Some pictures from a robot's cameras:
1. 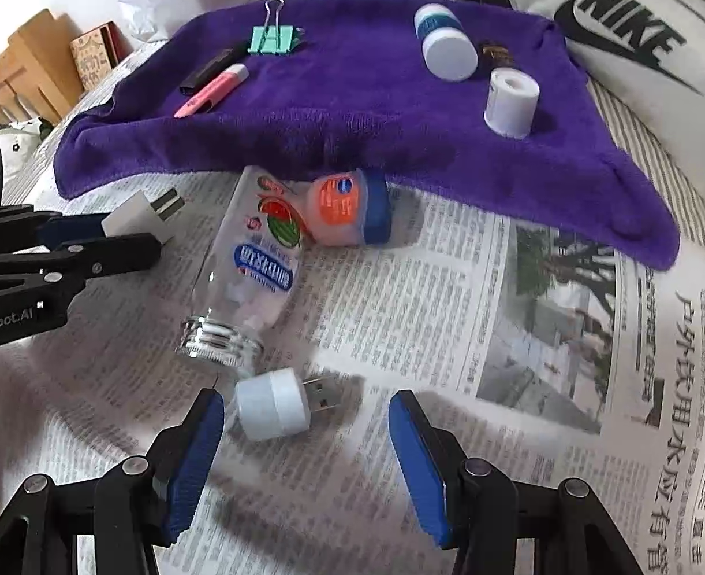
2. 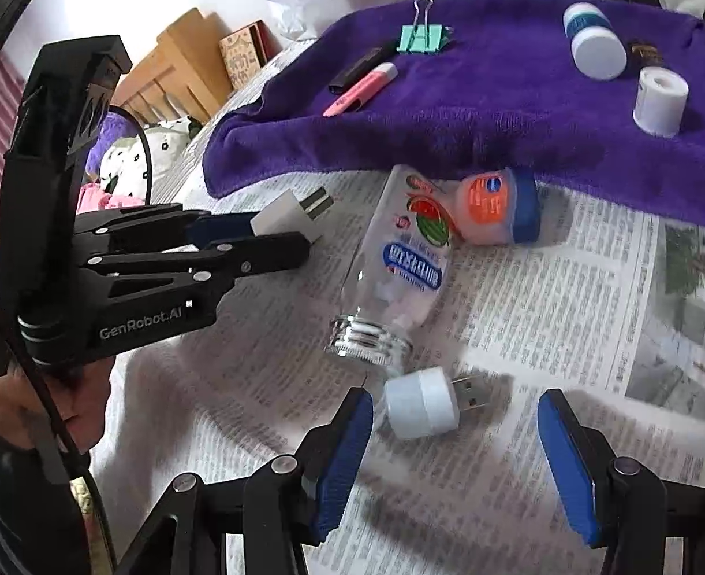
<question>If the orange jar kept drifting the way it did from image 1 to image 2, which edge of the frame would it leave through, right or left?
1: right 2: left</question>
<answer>1</answer>
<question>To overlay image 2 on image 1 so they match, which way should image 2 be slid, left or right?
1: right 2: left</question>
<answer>2</answer>
